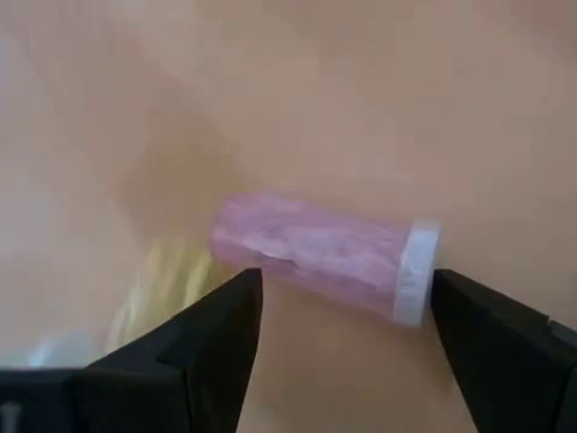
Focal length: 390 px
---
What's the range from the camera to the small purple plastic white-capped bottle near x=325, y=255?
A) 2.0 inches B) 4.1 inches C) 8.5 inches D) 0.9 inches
B
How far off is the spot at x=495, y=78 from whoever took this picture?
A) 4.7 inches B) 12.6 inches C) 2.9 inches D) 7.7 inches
A
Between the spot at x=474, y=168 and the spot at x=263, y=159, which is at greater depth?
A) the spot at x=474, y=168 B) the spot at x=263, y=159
B
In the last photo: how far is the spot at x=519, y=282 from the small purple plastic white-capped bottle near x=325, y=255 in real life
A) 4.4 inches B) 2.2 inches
B
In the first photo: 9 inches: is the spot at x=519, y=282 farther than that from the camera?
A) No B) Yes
A
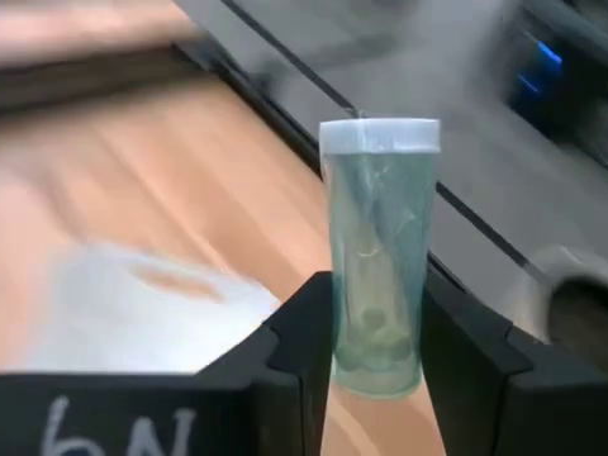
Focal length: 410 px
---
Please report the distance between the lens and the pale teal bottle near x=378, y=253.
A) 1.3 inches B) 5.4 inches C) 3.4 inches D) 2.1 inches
C
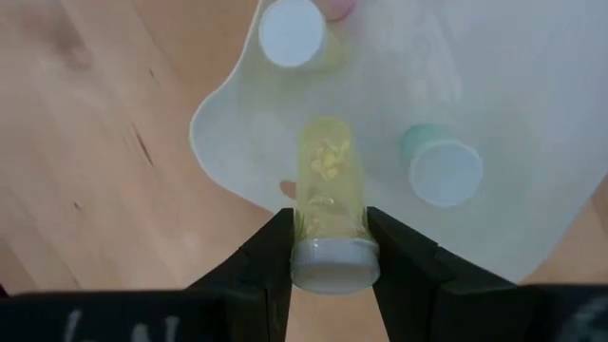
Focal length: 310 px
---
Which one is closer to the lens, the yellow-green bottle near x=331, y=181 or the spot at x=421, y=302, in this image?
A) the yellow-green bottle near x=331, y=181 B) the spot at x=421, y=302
B
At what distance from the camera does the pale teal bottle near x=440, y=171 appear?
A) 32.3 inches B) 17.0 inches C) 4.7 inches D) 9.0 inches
C
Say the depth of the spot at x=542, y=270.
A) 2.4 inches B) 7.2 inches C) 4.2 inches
B
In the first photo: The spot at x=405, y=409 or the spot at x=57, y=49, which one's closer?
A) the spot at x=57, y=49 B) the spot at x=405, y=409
B
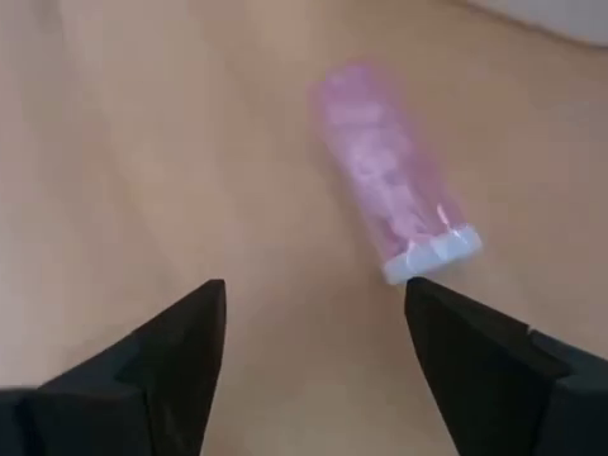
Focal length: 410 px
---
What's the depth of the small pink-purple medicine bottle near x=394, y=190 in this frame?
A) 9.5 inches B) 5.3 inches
B
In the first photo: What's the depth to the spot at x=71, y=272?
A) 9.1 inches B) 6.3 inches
B
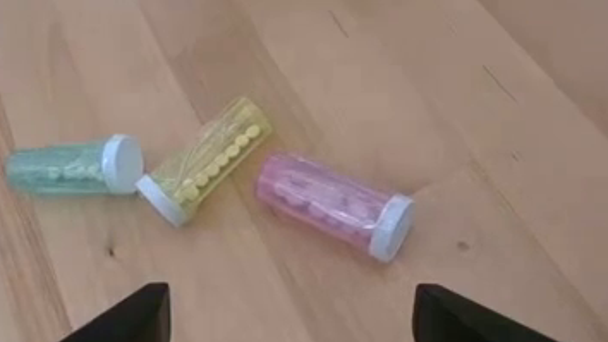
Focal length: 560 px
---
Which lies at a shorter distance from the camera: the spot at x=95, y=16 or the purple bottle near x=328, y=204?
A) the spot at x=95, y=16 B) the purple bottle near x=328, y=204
B
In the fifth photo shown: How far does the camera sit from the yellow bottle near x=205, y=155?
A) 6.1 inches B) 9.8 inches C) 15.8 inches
B
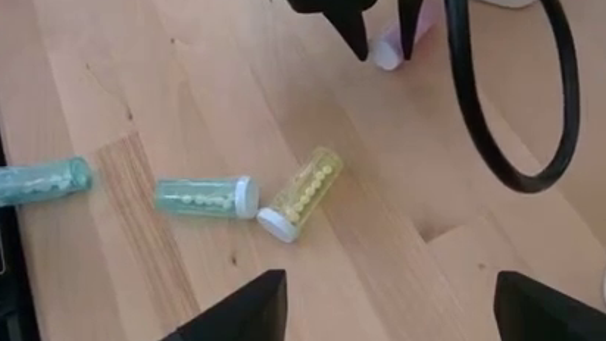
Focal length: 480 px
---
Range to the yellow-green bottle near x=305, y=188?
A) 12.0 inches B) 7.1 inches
A
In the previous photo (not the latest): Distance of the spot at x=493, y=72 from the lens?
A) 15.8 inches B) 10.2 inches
B
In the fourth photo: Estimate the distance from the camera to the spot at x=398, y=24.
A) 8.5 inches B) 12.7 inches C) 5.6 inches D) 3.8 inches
C
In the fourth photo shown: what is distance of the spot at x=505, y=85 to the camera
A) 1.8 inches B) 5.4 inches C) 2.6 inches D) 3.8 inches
B
